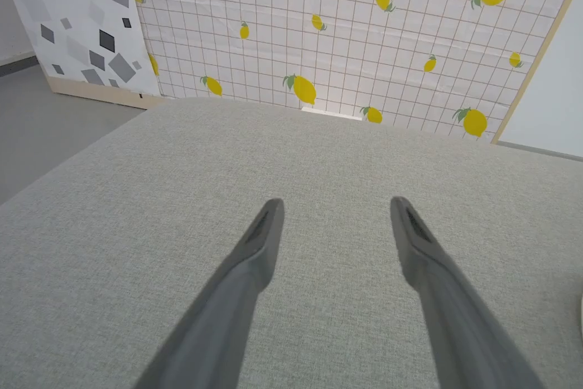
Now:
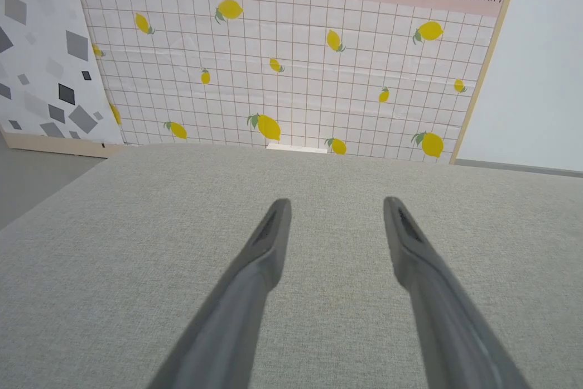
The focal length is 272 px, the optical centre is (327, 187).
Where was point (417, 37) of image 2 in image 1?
[475, 1]
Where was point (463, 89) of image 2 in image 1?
[519, 64]
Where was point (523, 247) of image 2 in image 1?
[581, 243]
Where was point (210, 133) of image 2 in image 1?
[245, 92]
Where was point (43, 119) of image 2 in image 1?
[84, 65]
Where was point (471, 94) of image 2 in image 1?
[527, 71]
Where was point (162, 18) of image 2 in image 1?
out of view
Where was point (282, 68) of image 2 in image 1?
[324, 27]
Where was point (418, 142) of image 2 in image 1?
[459, 119]
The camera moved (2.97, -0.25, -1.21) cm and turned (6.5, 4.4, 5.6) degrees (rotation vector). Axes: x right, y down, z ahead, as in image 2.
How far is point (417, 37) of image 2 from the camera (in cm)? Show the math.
In image 1: (475, 1)
Lens distortion: too large to triangulate
Depth ≈ 79.5 cm
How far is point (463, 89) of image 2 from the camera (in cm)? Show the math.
In image 1: (519, 64)
Lens distortion: too large to triangulate
Depth ≈ 86.6 cm
